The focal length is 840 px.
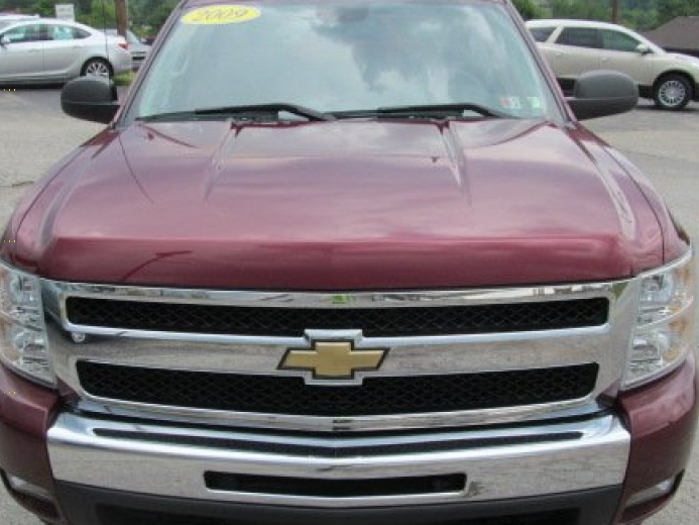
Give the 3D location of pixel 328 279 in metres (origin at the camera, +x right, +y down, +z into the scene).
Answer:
(-0.05, 0.04, 1.99)

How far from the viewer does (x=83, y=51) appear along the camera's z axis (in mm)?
19186

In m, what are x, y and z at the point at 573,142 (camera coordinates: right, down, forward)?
(0.76, -0.41, 2.88)

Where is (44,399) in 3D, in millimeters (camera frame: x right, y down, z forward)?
(-817, 367, 2206)

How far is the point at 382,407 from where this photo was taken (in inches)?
83.3

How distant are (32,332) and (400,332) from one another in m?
0.99

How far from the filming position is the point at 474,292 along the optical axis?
79.7 inches

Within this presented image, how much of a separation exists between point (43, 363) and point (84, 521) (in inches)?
17.1

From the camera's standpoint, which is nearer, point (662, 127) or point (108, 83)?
point (108, 83)

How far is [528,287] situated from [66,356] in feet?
3.90

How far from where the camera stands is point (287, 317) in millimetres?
2037

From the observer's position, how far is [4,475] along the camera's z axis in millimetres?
2341

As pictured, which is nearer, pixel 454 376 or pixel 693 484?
pixel 454 376

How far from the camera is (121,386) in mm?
2160

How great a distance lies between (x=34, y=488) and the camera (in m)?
2.24

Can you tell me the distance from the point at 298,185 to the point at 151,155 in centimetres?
60

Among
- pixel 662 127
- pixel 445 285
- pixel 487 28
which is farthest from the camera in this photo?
pixel 662 127

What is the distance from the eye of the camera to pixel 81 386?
2164 millimetres

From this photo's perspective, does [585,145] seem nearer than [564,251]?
No

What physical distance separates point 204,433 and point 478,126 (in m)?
1.54

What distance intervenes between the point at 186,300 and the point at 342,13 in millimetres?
2122

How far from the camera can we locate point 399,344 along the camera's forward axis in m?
2.04

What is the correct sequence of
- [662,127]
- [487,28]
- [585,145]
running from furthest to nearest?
[662,127] > [487,28] > [585,145]
